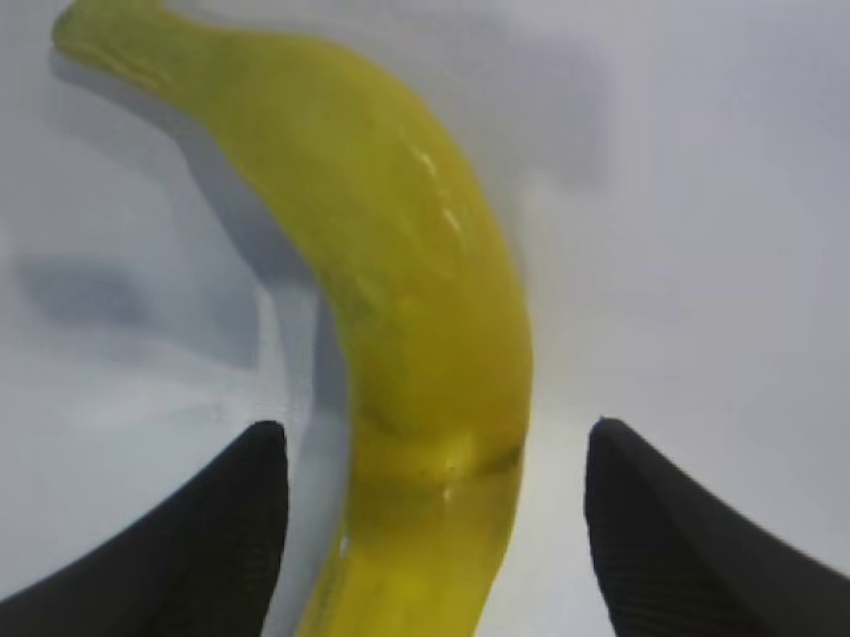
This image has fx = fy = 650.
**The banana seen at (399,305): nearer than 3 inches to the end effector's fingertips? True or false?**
True

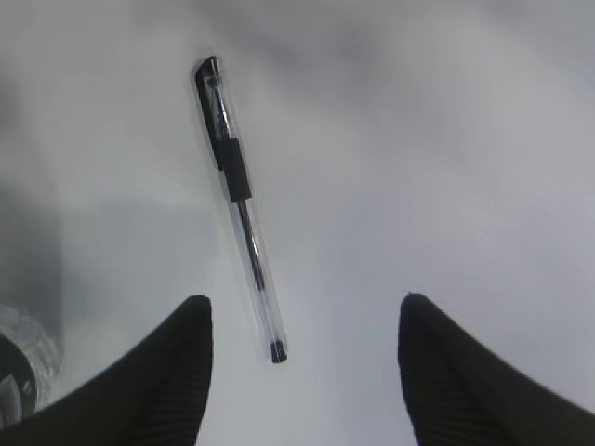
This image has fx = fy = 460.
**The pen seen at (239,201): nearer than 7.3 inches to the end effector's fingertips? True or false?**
True

